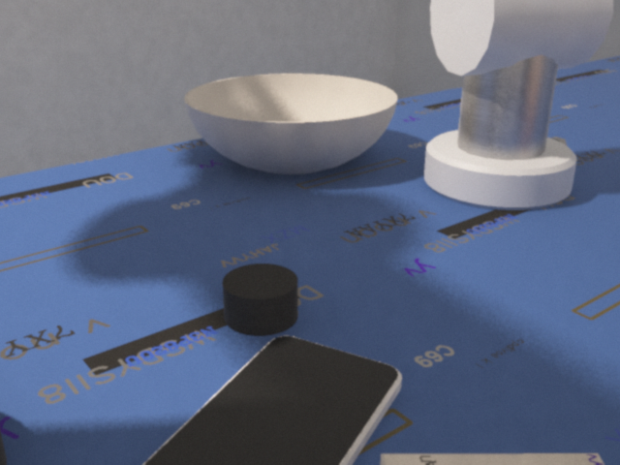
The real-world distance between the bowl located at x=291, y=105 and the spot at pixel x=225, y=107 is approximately 7.4cm.
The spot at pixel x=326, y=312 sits 40.8cm from the camera.
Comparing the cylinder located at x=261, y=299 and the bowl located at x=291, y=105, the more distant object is the bowl.
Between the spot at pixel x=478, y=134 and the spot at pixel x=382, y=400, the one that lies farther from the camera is the spot at pixel x=478, y=134.
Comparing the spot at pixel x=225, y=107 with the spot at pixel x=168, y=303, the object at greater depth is the spot at pixel x=225, y=107.
